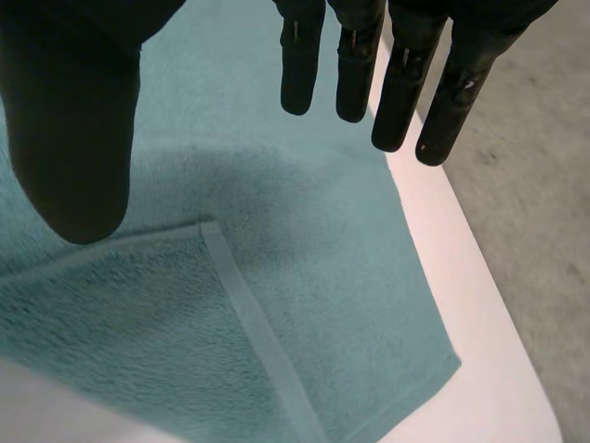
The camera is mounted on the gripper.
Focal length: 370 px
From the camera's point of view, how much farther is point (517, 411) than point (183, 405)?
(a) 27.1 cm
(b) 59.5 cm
a
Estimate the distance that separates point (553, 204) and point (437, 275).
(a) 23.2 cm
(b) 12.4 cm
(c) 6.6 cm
a
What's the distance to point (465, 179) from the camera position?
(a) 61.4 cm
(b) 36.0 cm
a
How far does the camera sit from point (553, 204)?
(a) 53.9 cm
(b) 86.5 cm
a
